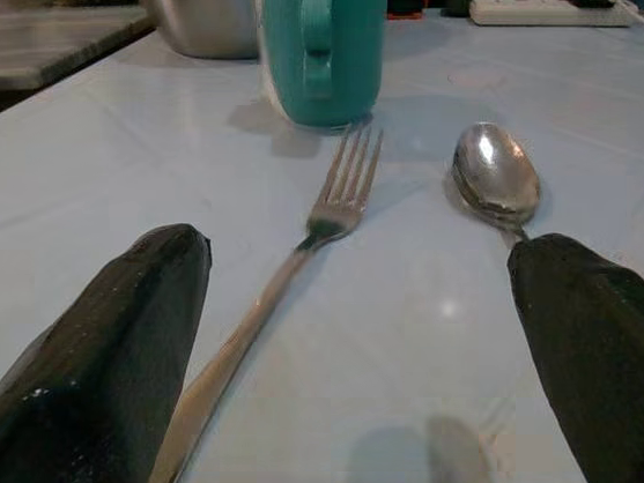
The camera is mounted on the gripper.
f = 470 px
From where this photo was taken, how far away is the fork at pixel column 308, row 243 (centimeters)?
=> approximately 19.9cm
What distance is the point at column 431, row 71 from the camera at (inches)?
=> approximately 16.1in
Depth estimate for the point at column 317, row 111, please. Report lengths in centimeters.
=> approximately 28.2cm
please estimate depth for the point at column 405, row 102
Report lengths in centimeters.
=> approximately 34.1cm
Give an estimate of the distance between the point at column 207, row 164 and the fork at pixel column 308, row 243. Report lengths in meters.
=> approximately 0.101m
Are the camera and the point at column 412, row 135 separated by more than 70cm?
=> no
